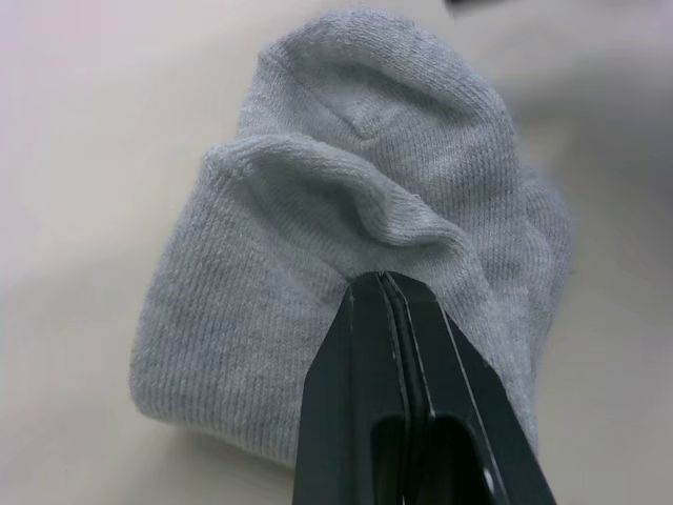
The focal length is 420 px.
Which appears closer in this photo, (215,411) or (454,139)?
(215,411)

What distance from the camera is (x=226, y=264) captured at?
0.265ft

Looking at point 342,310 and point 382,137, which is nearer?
point 342,310

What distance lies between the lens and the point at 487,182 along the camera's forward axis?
0.331 ft

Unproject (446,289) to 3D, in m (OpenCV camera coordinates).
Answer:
(0.025, 0.008, 0.092)

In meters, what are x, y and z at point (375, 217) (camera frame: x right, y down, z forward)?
(0.009, -0.008, 0.098)

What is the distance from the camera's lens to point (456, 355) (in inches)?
2.55

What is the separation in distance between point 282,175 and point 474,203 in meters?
0.047

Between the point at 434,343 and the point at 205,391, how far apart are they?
4.2 centimetres

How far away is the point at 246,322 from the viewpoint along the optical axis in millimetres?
80

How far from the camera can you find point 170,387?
0.242 ft

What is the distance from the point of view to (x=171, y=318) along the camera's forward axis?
7.6cm

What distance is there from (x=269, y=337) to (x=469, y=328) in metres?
0.042

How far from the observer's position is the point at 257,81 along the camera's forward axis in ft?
0.381

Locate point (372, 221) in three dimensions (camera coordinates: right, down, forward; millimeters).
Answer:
(9, -7, 98)

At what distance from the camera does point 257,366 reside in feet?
0.257

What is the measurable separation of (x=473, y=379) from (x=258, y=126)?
8.0cm

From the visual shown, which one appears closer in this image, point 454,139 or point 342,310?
point 342,310

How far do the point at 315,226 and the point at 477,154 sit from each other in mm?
43

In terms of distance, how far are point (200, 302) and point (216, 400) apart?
1.8cm

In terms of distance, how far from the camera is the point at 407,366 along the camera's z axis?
0.206ft
